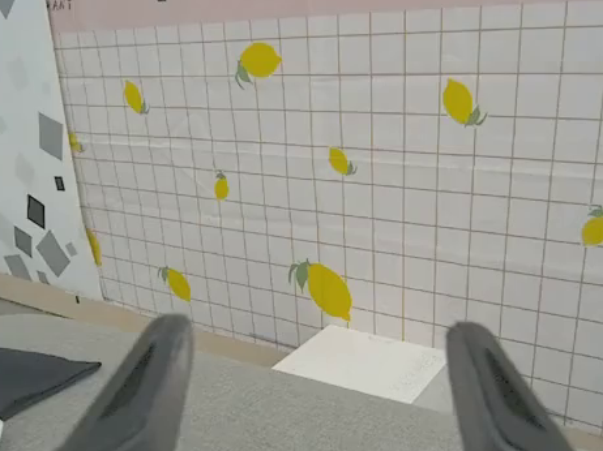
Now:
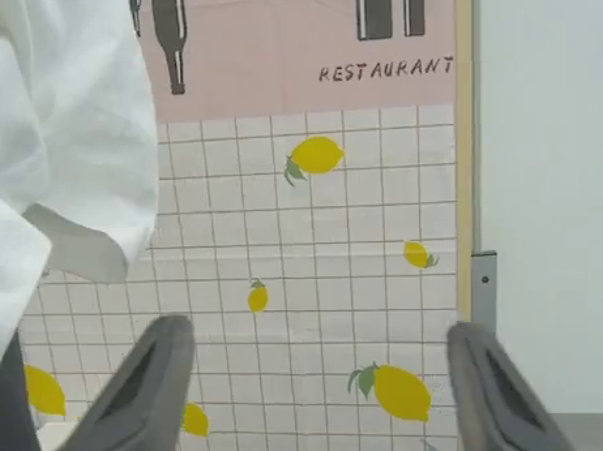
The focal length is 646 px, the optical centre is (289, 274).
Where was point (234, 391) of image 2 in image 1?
[540, 332]
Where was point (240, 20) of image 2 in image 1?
out of view
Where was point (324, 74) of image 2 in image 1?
out of view
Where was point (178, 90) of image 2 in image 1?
out of view
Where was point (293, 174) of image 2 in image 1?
out of view
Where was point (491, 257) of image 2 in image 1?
out of view
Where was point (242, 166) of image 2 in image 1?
out of view
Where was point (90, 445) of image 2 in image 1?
on the gripper
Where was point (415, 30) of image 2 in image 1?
out of view
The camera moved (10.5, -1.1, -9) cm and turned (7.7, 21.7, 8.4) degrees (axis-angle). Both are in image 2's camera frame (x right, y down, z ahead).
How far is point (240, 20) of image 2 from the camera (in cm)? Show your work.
Match in image 1: out of view, so can't triangulate
Estimated depth ~ 89.2 cm
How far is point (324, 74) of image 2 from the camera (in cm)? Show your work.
Match in image 1: out of view, so can't triangulate
Estimated depth ~ 89.2 cm
